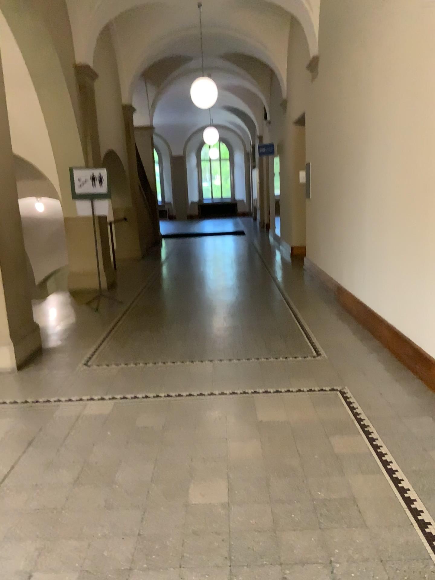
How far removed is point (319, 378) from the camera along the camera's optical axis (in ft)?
12.3

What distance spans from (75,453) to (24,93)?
11.2 feet

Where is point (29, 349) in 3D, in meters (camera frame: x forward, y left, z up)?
(4.41, 1.71, -0.60)

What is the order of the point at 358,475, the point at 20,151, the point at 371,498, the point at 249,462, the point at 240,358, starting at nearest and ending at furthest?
the point at 371,498 → the point at 358,475 → the point at 249,462 → the point at 240,358 → the point at 20,151

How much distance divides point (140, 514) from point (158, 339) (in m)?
2.59

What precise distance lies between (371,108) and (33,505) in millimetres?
4110

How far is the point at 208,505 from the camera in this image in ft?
7.50

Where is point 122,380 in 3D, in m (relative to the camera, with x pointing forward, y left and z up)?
(3.87, 0.75, -0.78)

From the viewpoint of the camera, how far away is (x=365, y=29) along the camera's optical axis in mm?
4633

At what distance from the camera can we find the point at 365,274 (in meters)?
4.67

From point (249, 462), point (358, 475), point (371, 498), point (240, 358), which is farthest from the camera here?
point (240, 358)

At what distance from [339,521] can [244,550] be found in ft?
1.48

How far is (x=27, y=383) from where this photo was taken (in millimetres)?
3922

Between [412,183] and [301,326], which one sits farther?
[301,326]

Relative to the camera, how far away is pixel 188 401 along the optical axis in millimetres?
3439

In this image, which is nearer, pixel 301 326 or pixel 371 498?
pixel 371 498

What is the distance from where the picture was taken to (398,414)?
3.06 metres

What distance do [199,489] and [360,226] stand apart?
3153 millimetres

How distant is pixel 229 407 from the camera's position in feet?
10.8

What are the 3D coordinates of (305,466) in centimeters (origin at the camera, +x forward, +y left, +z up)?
(256, -47, -97)

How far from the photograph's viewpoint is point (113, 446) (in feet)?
9.36

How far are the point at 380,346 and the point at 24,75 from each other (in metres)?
4.18

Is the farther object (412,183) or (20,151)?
(20,151)
